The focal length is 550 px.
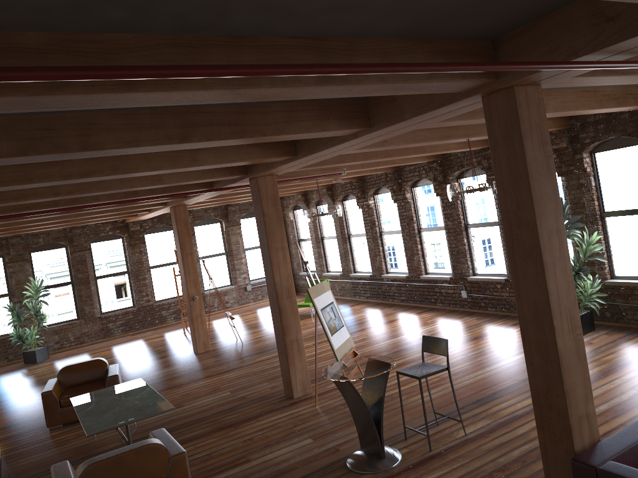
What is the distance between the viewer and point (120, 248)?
51.1 feet

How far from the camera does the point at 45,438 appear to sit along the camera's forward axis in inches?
300

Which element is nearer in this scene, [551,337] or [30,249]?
[551,337]

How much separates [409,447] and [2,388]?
941cm

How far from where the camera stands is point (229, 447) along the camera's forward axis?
6.24m

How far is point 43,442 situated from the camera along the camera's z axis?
7458 millimetres

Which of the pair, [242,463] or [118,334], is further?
[118,334]

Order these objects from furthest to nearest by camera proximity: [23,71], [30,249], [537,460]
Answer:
1. [30,249]
2. [537,460]
3. [23,71]

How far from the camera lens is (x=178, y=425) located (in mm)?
7262

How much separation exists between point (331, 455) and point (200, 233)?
1187 cm

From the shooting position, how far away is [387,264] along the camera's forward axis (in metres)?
13.6

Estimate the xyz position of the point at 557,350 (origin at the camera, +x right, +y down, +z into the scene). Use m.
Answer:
(1.61, 0.92, 3.71)

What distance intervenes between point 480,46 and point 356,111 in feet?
4.82

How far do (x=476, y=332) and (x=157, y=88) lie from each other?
320 inches

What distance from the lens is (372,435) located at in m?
5.25

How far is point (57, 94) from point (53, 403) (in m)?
7.06

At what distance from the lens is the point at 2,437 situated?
8.01 m

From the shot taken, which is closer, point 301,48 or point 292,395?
point 301,48

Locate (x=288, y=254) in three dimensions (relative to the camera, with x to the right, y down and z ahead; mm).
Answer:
(-428, 575, 7662)

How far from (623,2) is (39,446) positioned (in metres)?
8.10

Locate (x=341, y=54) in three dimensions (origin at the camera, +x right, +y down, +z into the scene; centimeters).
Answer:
(13, -88, 304)

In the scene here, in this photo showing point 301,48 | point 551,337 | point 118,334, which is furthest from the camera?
point 118,334

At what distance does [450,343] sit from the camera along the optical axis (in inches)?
354
